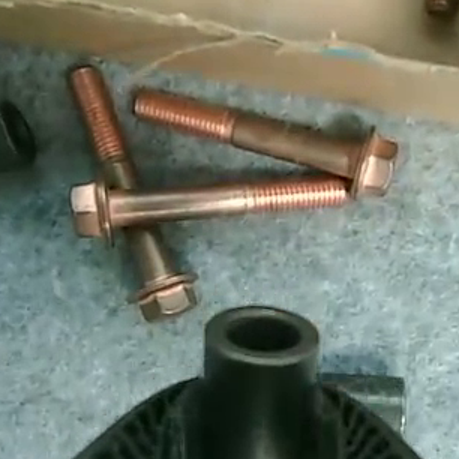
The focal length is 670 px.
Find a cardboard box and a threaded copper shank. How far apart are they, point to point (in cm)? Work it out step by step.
Cardboard box: at (302, 2), depth: about 19.7 cm
Threaded copper shank: at (195, 117), depth: about 19.1 cm
Gap in the image plane: about 4.6 cm
Depth gap = 19.7 - 19.1 = 0.6 cm
Straight-line distance = sqrt(gap in the image plane^2 + depth gap^2) = sqrt(4.6^2 + 0.6^2) = 4.6 cm
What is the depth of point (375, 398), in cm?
18.3
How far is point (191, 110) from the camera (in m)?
0.192
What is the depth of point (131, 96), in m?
0.200
